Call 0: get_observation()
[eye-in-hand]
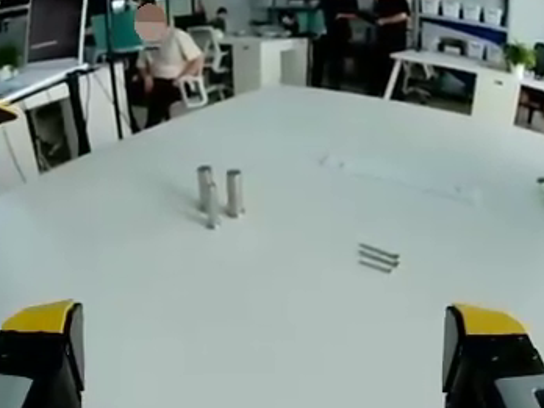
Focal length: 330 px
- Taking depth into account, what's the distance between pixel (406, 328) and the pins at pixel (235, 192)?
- The Euclidean distance from pixel (406, 328) to the pins at pixel (235, 192) measures 272 mm.
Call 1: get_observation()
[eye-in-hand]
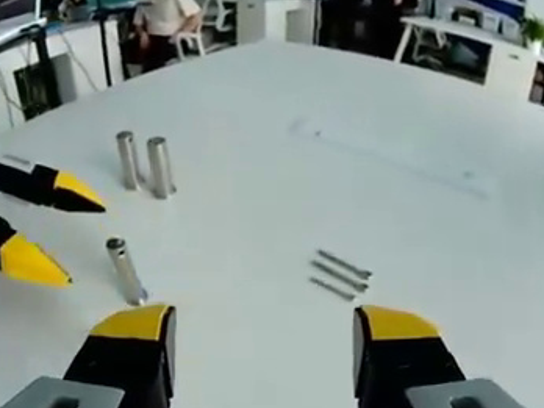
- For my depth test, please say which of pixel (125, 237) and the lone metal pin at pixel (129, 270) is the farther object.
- Ranking pixel (125, 237) and the lone metal pin at pixel (129, 270) by depth, the farther comes out as pixel (125, 237).
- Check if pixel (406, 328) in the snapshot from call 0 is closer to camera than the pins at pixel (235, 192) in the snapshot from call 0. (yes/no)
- Yes.
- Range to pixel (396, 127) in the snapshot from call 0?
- The distance between the camera and pixel (396, 127) in the snapshot from call 0 comes out to 808 mm.
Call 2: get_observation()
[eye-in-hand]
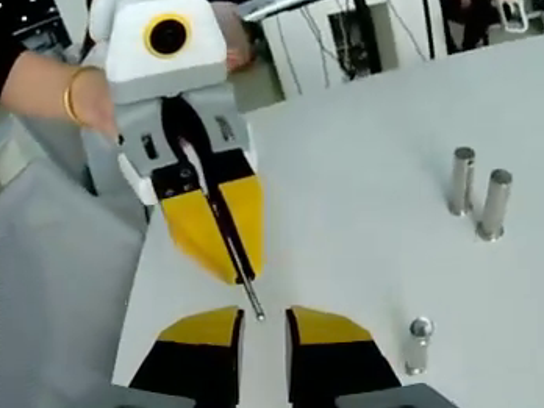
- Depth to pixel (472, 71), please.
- Pixel (472, 71) appears at a camera distance of 474 mm.
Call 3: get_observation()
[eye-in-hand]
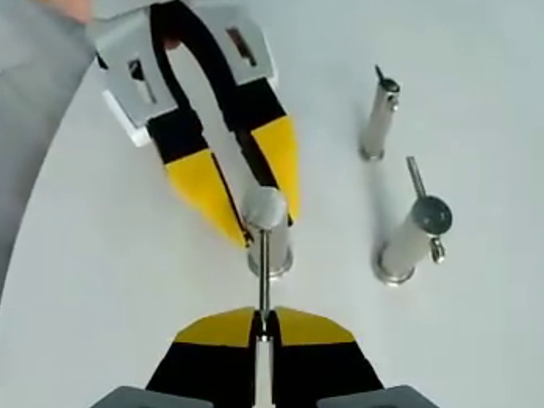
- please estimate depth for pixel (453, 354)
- The range from the camera to pixel (453, 354) is 155 mm.
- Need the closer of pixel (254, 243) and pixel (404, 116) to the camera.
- Of pixel (254, 243) and pixel (404, 116), the camera is closer to pixel (254, 243).
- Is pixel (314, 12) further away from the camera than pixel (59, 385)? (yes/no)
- Yes.
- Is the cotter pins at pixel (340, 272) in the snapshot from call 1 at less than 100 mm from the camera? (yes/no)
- No.
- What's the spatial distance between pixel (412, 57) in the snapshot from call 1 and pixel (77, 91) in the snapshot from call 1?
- A string stretched from pixel (412, 57) in the snapshot from call 1 to pixel (77, 91) in the snapshot from call 1 would measure 3513 mm.
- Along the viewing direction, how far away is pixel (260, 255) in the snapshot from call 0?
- Along the camera's viewing axis, pixel (260, 255) in the snapshot from call 0 is 390 mm out.
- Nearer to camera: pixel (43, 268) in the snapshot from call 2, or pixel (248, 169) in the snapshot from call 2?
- Between pixel (43, 268) in the snapshot from call 2 and pixel (248, 169) in the snapshot from call 2, the one that comes first in depth is pixel (248, 169) in the snapshot from call 2.
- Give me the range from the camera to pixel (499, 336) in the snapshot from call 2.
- The estimated depth of pixel (499, 336) in the snapshot from call 2 from the camera is 187 mm.
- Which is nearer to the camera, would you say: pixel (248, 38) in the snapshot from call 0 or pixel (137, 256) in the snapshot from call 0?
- The nearer to the camera, of pixel (248, 38) in the snapshot from call 0 and pixel (137, 256) in the snapshot from call 0, is pixel (137, 256) in the snapshot from call 0.
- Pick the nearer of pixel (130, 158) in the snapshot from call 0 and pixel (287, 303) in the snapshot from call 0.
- Between pixel (130, 158) in the snapshot from call 0 and pixel (287, 303) in the snapshot from call 0, the lens is nearest to pixel (287, 303) in the snapshot from call 0.
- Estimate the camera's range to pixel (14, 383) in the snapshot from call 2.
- Pixel (14, 383) in the snapshot from call 2 lies at roughly 215 mm from the camera.
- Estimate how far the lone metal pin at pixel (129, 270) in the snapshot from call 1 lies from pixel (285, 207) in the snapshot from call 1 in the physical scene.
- Measured in 3D, the distance from pixel (285, 207) in the snapshot from call 1 to the lone metal pin at pixel (129, 270) in the snapshot from call 1 is 174 mm.
